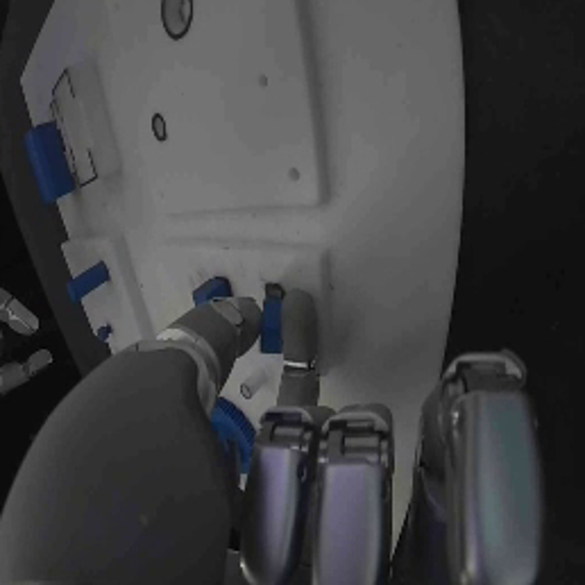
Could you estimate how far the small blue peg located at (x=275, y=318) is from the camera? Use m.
0.136 metres.
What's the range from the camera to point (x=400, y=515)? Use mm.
Close to 159 millimetres.
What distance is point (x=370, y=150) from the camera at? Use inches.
It's about 4.2 inches away.
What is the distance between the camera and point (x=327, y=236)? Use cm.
13.1 centimetres, roughly.
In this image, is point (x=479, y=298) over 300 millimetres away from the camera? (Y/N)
N.
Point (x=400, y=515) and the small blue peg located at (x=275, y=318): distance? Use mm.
That's roughly 122 millimetres.
